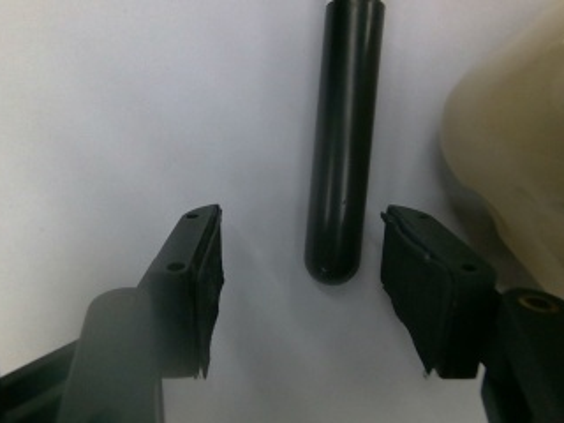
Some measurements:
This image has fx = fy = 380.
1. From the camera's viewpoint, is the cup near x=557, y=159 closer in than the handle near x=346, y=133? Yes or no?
yes
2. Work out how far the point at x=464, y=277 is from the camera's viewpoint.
approx. 68 millimeters
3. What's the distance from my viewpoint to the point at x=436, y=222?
approx. 87 millimeters
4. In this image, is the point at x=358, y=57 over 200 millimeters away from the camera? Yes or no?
no
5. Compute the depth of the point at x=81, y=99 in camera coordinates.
approx. 122 millimeters
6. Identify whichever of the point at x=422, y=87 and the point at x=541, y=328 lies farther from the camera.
the point at x=422, y=87
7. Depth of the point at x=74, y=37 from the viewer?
approx. 121 millimeters
